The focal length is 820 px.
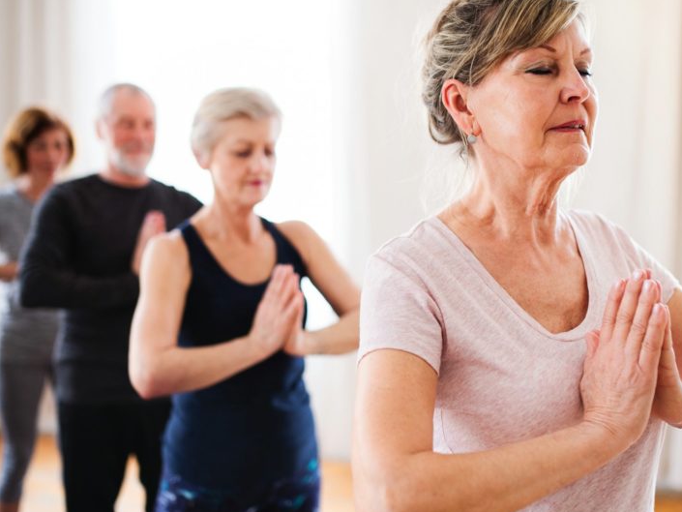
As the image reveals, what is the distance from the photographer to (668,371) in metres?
1.00

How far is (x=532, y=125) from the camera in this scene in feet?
3.54

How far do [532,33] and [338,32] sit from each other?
11.0 ft

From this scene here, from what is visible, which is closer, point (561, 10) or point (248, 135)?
point (561, 10)

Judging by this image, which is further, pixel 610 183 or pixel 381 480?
pixel 610 183

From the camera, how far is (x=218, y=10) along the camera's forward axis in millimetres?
4618

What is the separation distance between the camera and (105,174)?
2.57 m

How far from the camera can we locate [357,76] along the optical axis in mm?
4308

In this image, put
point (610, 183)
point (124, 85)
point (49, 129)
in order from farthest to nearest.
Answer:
point (610, 183) → point (49, 129) → point (124, 85)

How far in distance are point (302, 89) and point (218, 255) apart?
2.80 m

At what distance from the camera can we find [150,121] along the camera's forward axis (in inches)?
102

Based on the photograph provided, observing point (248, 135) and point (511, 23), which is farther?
point (248, 135)

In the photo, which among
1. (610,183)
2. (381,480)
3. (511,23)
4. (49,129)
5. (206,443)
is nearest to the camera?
(381,480)

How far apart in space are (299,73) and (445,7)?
3.37 m

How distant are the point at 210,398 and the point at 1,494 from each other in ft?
5.29

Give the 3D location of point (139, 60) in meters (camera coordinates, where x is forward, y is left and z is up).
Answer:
(4.77, 1.15, 1.12)

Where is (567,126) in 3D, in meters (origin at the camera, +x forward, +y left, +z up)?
(1.09, -0.30, 0.17)

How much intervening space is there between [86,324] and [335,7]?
8.20ft

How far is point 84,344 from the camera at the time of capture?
2.41 m

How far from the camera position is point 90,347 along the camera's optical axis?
2.40 m

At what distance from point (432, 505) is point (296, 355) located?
95cm

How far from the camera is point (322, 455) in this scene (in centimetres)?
453

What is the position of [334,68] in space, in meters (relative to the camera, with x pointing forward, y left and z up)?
(4.33, 0.03, 0.98)
